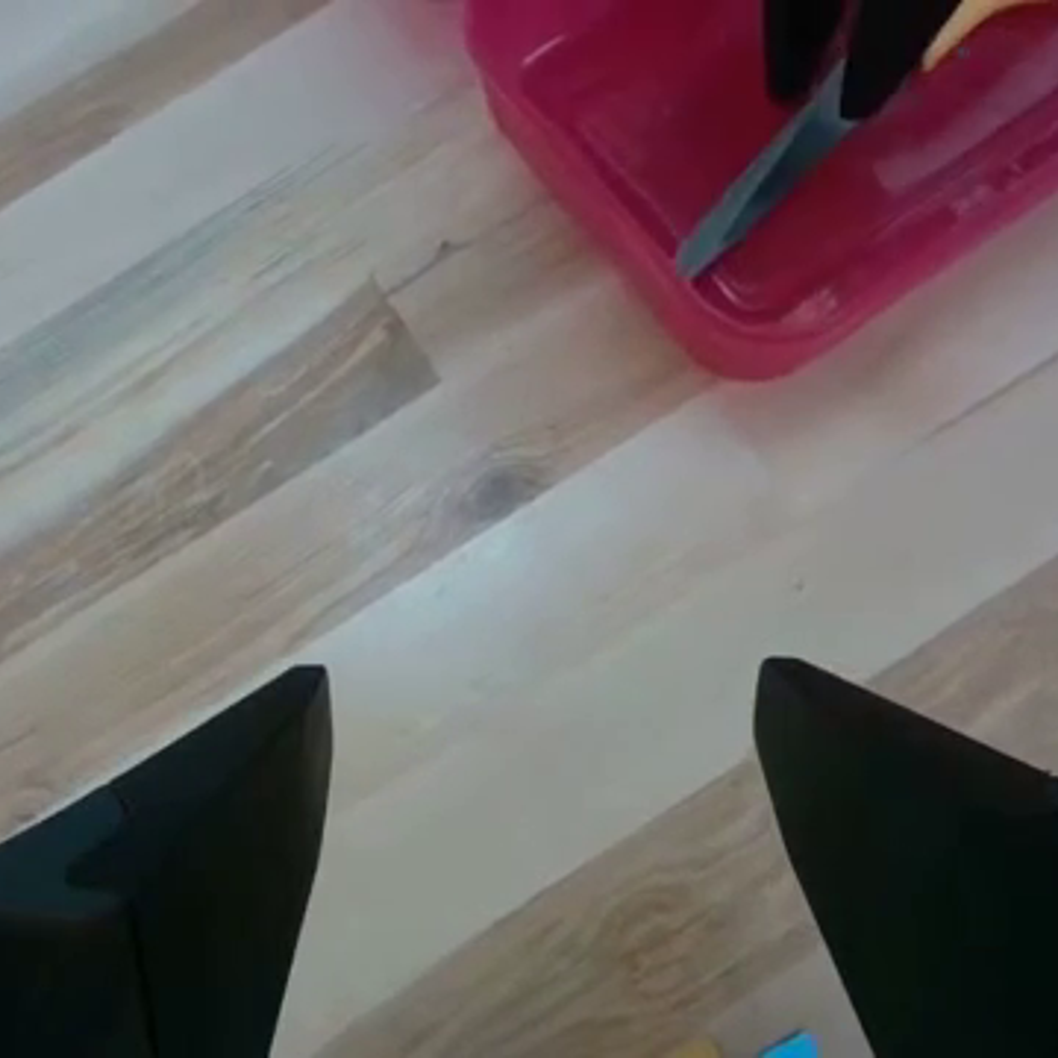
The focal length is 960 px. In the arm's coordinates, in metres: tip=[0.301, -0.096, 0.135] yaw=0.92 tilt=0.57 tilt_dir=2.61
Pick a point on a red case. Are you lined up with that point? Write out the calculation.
Red case: at (627, 98)
Where the gripper would land: (534, 731)
Gap right in the image: about 0.032 m
Gap up in the image: about 0.185 m
Image right, in the arm's axes = (cos(yaw), sin(yaw)) = (cos(0.92), sin(0.92)) = (0.606, 0.796)
Image up, in the arm's axes = (-sin(yaw), cos(yaw)) = (-0.796, 0.606)
Move = gap right * image right + gap up * image up = 0.032 * (0.606, 0.796) + 0.185 * (-0.796, 0.606) = (-0.128, 0.138) m
Target = tip + move = (0.301, -0.096) + (-0.128, 0.138) = (0.173, 0.042) m
Distance to move = sqrt((-0.128)^2 + 0.138^2) = 0.188 m
Lined up (within 0.02 m)? 0.188 >= 0.02, so no
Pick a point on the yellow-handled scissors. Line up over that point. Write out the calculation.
Yellow-handled scissors: at (815, 130)
Where the gripper would land: (534, 731)
Gap right in the image: about 0.082 m
Gap up in the image: about 0.163 m
Image right, in the arm's axes = (cos(yaw), sin(yaw)) = (cos(0.92), sin(0.92)) = (0.606, 0.796)
Image up, in the arm's axes = (-sin(yaw), cos(yaw)) = (-0.796, 0.606)
Move = gap right * image right + gap up * image up = 0.082 * (0.606, 0.796) + 0.163 * (-0.796, 0.606) = (-0.080, 0.164) m
Target = tip + move = (0.301, -0.096) + (-0.080, 0.164) = (0.221, 0.068) m
Distance to move = sqrt((-0.080)^2 + 0.164^2) = 0.182 m
Lined up already (within 0.02 m)? 0.182 >= 0.02, so no
